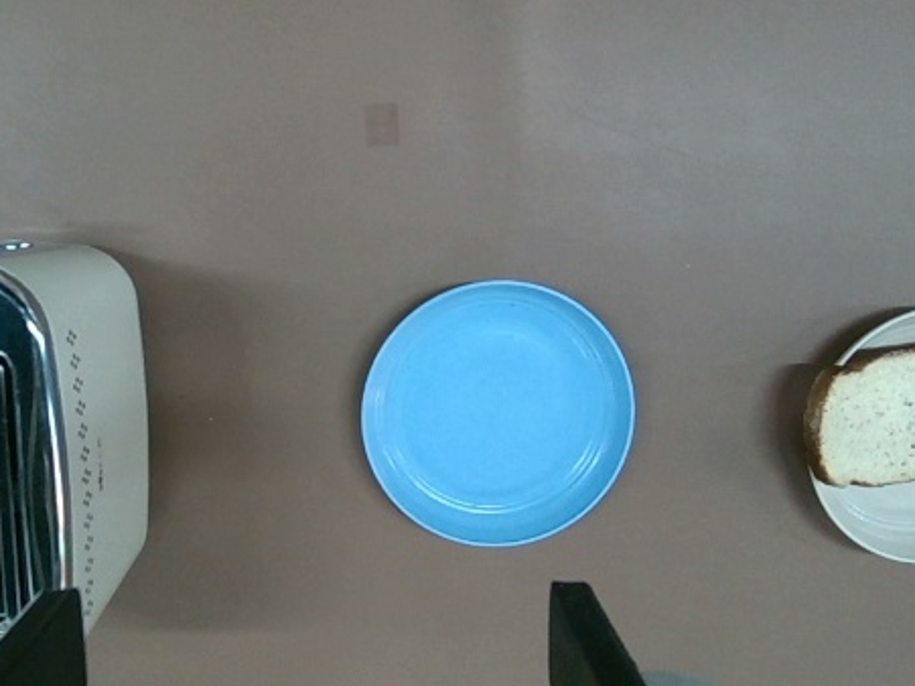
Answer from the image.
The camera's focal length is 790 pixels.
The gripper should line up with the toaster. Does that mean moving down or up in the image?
up
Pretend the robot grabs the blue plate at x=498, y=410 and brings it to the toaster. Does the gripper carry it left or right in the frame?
left
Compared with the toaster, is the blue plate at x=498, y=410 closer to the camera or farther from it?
farther
